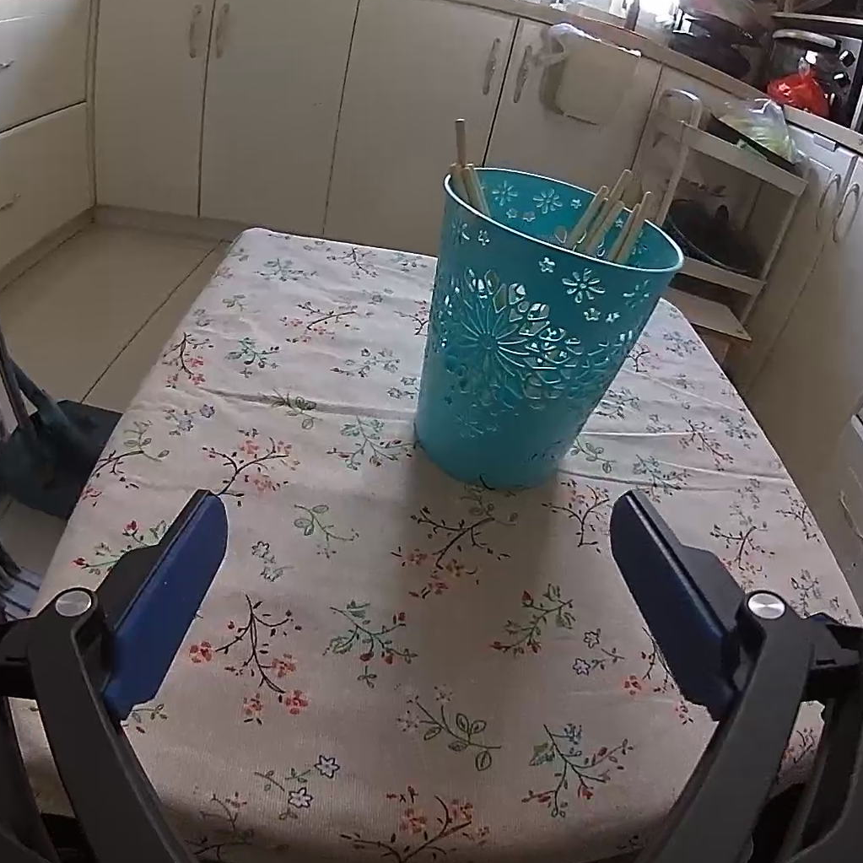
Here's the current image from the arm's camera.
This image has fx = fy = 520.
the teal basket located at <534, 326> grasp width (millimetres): 108
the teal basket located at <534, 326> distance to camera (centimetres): 23.3
